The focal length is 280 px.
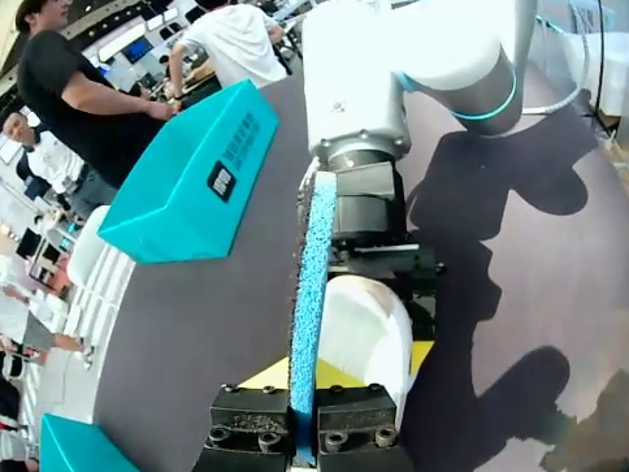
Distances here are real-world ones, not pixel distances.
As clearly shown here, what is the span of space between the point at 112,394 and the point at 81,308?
10.142 ft

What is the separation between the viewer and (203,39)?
1.050 m

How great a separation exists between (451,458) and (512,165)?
1.187 feet

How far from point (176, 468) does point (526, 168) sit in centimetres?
65.5

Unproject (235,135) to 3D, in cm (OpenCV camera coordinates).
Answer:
(-14.2, -18.5, 46.7)

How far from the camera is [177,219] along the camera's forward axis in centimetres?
34.8

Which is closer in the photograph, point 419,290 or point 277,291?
point 419,290

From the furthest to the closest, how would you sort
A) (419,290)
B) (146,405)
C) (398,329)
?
(146,405) > (419,290) > (398,329)

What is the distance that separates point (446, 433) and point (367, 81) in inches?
12.90

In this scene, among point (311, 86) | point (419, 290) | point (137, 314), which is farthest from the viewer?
point (137, 314)

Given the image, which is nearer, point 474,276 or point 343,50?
point 343,50

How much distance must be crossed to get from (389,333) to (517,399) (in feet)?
0.540

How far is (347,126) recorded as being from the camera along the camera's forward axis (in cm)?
21.1

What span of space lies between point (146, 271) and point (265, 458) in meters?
0.596

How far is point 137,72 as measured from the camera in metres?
4.204

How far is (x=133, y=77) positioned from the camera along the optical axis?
4.096m

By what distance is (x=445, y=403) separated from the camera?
20.3 cm

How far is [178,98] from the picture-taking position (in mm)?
1189

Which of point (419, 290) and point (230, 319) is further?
point (230, 319)

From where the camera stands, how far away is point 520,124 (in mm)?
329

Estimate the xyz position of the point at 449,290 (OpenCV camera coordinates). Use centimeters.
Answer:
(14.3, 5.6, 26.3)

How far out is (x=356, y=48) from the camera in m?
0.214

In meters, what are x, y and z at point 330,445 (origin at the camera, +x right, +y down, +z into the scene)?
(0.005, 0.058, 0.060)
